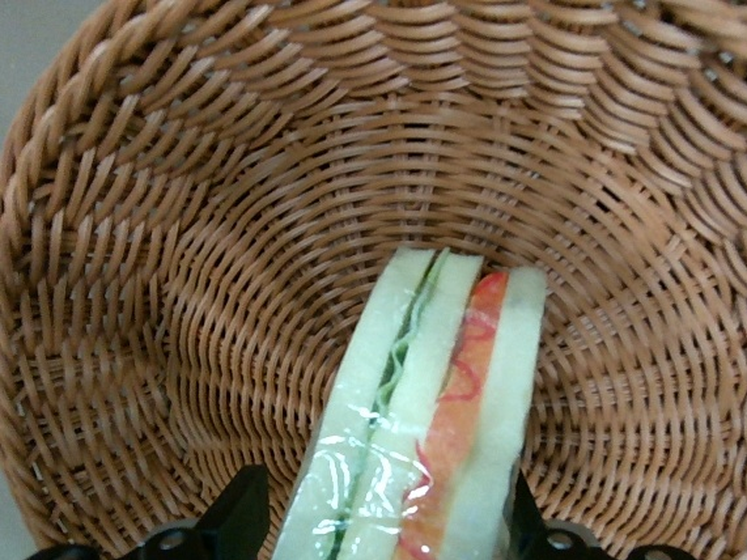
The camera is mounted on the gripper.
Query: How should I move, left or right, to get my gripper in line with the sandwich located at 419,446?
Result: The answer is right.
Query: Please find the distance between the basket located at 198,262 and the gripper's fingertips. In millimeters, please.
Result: Around 105 mm, I'd say.
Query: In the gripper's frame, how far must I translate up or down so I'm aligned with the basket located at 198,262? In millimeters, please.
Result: It's 69 mm up in the gripper's frame.
